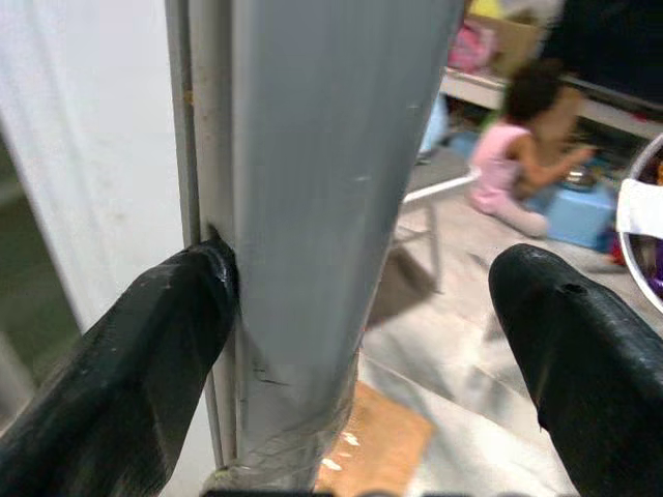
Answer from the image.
### What distance separates the spot at pixel (x=574, y=409) from the camera? (Unit: cm) Tell me briefly.
The spot at pixel (x=574, y=409) sits about 7.2 centimeters away.

### distance from camera to the spot at pixel (x=293, y=288)? (Unit: cm) Tell me briefly.
Looks like 8.9 centimeters.

### the camera and the spot at pixel (x=550, y=382) more than 20 centimeters apart?
nope

### does the spot at pixel (x=316, y=281) sit closer to the lens than the spot at pixel (x=364, y=36) does
nope

### Need depth of the spot at pixel (x=604, y=426) from the camera. (Unit: cm) Tell me briefly.
The depth is 6.6 centimeters.

